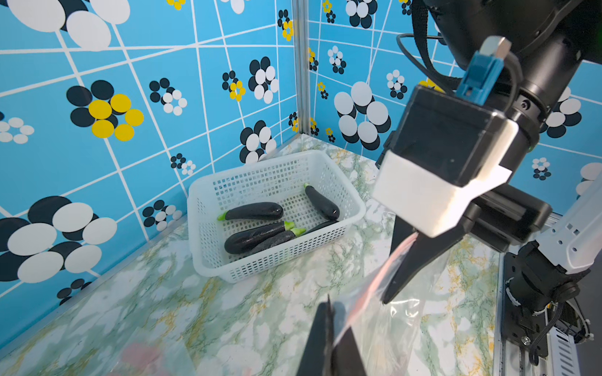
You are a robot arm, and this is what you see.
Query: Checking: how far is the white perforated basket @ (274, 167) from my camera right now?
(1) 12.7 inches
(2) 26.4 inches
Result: (2) 26.4 inches
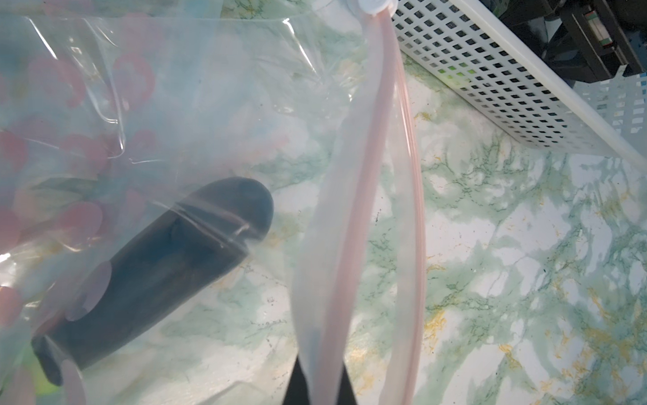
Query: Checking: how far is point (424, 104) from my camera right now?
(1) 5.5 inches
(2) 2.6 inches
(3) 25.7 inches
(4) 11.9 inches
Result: (4) 11.9 inches
